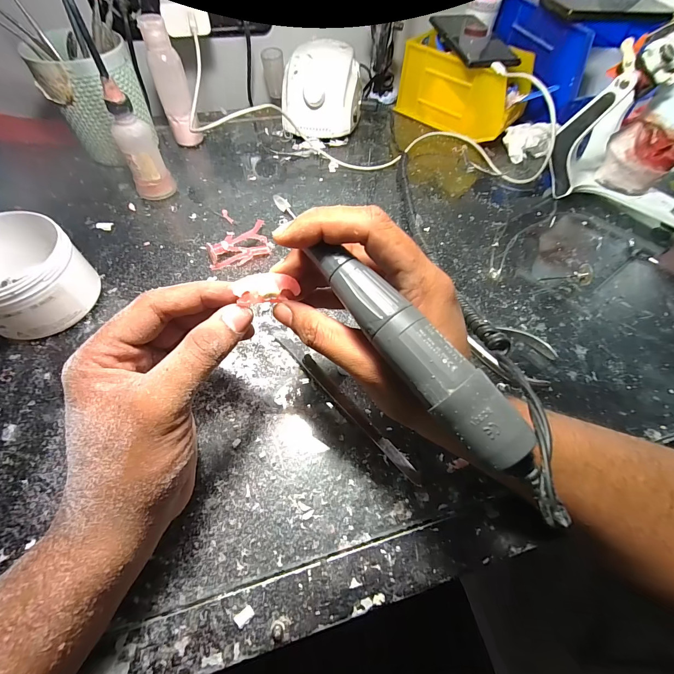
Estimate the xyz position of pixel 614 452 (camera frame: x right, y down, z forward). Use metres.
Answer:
(0.155, 0.064, 0.178)

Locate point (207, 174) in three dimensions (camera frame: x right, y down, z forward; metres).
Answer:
(-0.168, -0.210, 0.411)

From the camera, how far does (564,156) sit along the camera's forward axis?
0.37 m

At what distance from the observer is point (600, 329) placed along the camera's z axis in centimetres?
30.9

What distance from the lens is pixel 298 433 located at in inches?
9.60

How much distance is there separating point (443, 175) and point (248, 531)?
0.46 metres

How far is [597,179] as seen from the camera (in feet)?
1.30

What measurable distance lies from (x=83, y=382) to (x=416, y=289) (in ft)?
0.54

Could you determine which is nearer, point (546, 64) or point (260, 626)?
point (260, 626)

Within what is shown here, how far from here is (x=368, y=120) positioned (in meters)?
0.50

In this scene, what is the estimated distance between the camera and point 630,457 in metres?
0.18

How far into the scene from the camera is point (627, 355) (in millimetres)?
296

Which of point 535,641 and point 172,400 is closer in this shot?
point 172,400

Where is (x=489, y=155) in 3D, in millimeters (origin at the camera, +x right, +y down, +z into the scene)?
(223, -264, 464)

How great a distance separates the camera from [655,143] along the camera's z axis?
1.132 ft

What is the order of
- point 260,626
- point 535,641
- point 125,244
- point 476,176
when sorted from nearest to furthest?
point 260,626 → point 125,244 → point 476,176 → point 535,641

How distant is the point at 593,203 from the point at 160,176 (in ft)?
1.82

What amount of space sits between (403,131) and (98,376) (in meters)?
0.52

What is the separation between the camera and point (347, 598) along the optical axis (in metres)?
0.20

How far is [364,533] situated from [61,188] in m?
0.50

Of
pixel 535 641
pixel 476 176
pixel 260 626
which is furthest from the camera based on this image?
pixel 535 641

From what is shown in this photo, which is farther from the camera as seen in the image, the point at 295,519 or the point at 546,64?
the point at 546,64

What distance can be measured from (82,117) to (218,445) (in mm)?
391
